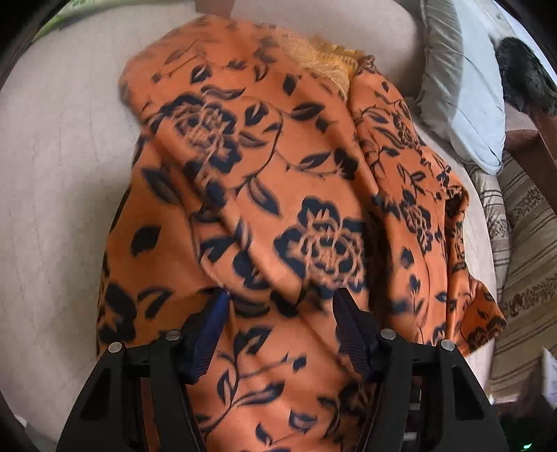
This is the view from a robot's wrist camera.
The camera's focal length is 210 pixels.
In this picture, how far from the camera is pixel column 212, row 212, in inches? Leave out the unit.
4.4

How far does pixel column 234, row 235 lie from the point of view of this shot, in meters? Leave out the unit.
0.110

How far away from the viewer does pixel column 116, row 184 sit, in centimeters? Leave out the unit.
11.4

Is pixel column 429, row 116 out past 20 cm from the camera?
Yes.

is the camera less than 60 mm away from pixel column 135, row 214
No.

